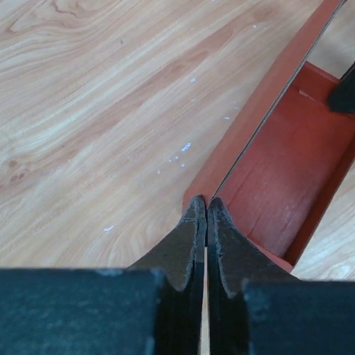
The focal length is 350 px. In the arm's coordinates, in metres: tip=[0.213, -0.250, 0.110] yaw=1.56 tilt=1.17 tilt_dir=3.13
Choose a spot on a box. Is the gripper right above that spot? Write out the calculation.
Box: at (290, 151)
Where the gripper would land: (206, 227)
Offset right in the image ≈ 0.060 m
Offset up in the image ≈ 0.054 m
Image right, in the arm's axes = (cos(yaw), sin(yaw)) = (cos(1.56), sin(1.56)) = (0.011, 1.000)
Image up, in the arm's axes = (-sin(yaw), cos(yaw)) = (-1.000, 0.011)
Move = offset right · image right + offset up · image up = 0.060 · (0.011, 1.000) + 0.054 · (-1.000, 0.011) = (-0.053, 0.061) m
Goal = tip + move = (0.213, -0.250) + (-0.053, 0.061) = (0.160, -0.189) m
Length of the move = √((-0.053)² + 0.061²) = 0.081 m
Lined up (within 0.02 m)? 0.081 ≥ 0.02, so no
